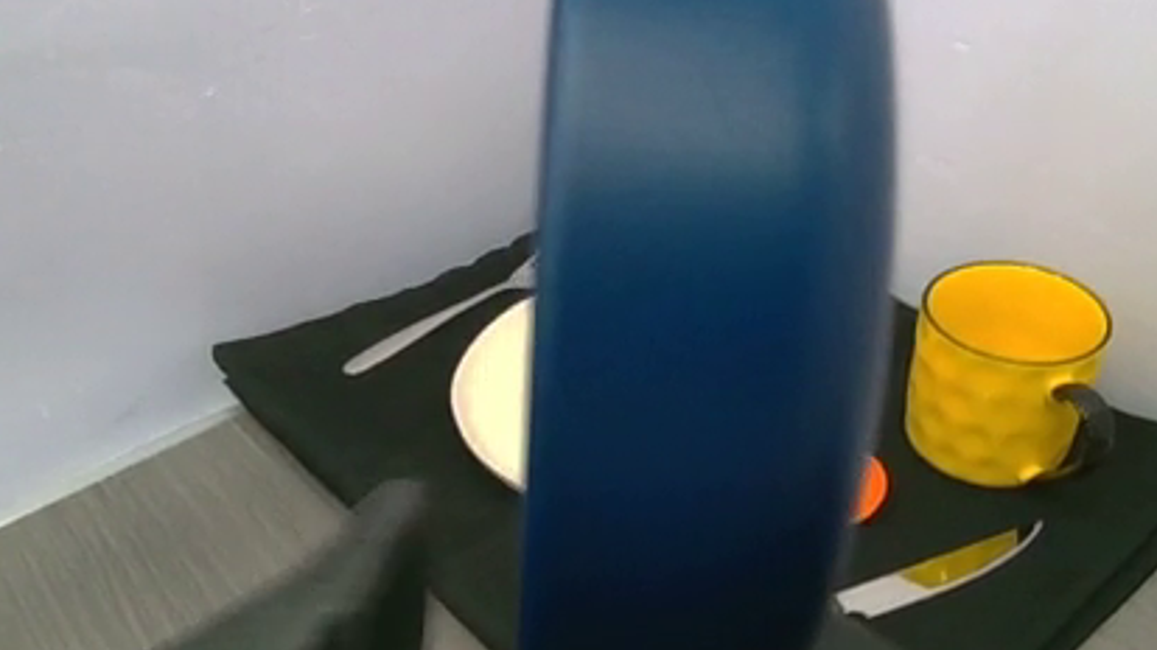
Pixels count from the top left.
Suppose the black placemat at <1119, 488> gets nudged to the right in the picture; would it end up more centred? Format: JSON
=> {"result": "no"}
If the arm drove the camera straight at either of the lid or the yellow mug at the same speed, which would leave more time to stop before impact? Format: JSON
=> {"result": "the yellow mug"}
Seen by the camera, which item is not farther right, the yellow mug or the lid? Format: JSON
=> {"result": "the lid"}
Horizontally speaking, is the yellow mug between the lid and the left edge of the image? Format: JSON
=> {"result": "no"}
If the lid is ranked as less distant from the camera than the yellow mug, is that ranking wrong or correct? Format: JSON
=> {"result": "correct"}
